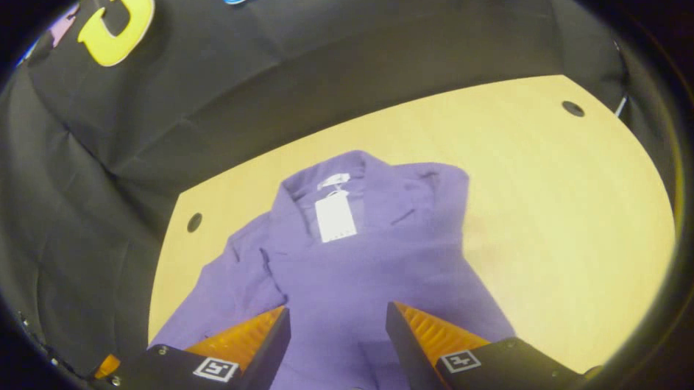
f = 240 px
> Need to know if pixel x=322, y=335 is further from the camera than pixel x=141, y=294. Return a boolean.
false
> what's the gap in depth from pixel x=481, y=294 to pixel x=483, y=62
Measure in millimeters.
By about 174 mm.
> Can you tell how far pixel x=300, y=267 is from the camera? Measure in millimeters.
Somewhere near 297 mm.
> How much farther away does pixel x=222, y=119 sit than pixel x=404, y=180? Measure in millimeters.
Roughly 149 mm farther from the camera.
> Based on this photo, what's the distance between pixel x=222, y=119 and pixel x=300, y=267? Measure in millimeters.
Close to 421 mm.
